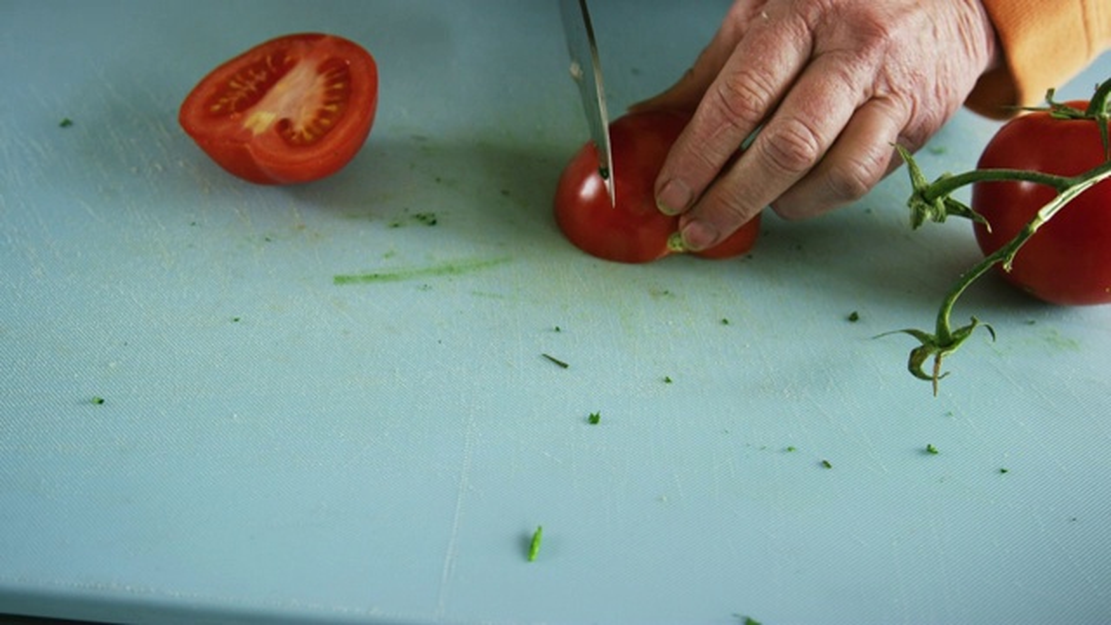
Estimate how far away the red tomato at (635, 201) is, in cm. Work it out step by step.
Endpoints: (553, 216), (760, 216)
Actual size: about 6.9 cm
Size in the image = 760 - 553 = 207 px
Focal length: about 1550 px
Depth = focal length * actual size / size in the image = 1550 * 6.9 / 207 = 51.7 cm
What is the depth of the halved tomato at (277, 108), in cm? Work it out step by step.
Endpoints: (179, 108), (376, 108)
Actual size: about 6.9 cm
Size in the image = 376 - 179 = 197 px
Depth = focal length * actual size / size in the image = 1550 * 6.9 / 197 = 54.3 cm
